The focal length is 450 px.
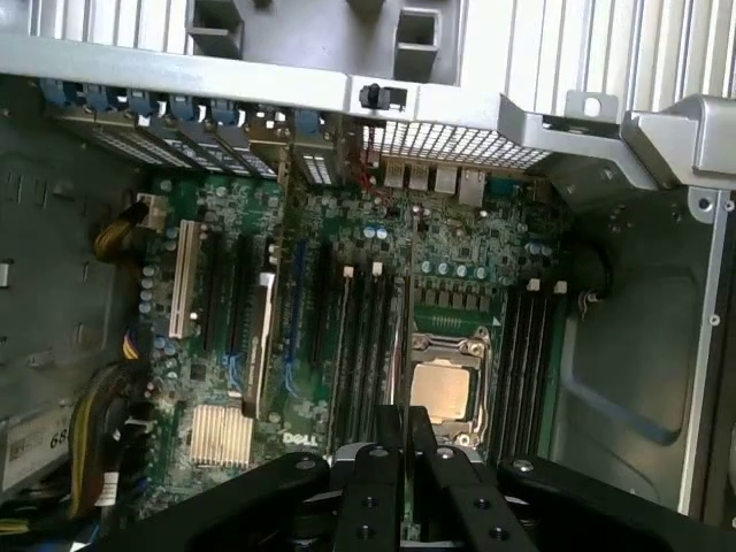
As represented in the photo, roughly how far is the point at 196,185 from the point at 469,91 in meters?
0.23

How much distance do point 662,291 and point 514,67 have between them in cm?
22.0

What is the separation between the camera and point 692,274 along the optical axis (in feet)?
0.69

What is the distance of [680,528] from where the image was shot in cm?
7.7

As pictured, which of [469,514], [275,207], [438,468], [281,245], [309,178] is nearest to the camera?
[469,514]

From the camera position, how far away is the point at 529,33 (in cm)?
36.2

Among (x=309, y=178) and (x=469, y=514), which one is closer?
(x=469, y=514)

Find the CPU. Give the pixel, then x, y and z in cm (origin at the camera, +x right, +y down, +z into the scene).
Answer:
(444, 389), at (5.8, 8.1, 33.9)

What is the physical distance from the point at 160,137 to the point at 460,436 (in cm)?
28.6

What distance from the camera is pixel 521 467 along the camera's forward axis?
0.330ft

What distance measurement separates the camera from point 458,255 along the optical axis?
344 mm

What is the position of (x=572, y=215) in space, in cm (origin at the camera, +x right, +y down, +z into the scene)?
(15.7, -5.0, 34.6)

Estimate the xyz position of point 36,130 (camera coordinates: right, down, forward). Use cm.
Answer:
(-16.7, -7.6, 22.6)

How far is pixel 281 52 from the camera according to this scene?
0.35m

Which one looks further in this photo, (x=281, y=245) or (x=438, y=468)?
(x=281, y=245)

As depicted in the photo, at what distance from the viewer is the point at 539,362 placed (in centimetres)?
34.4

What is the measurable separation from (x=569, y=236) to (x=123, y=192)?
32.9 cm

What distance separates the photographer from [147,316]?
0.34m
